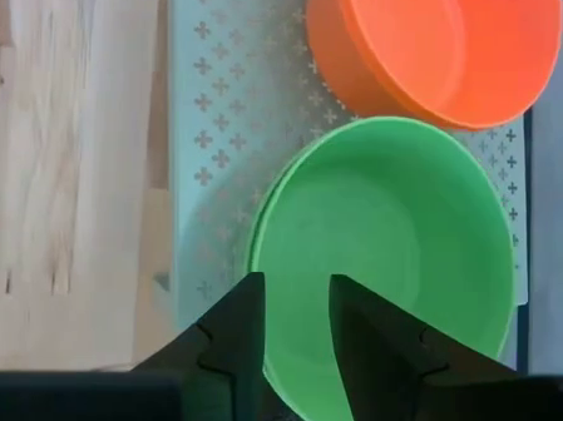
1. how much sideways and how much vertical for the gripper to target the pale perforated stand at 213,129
31 millimeters to the left / 31 millimeters up.
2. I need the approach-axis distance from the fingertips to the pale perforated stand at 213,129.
83 millimeters.
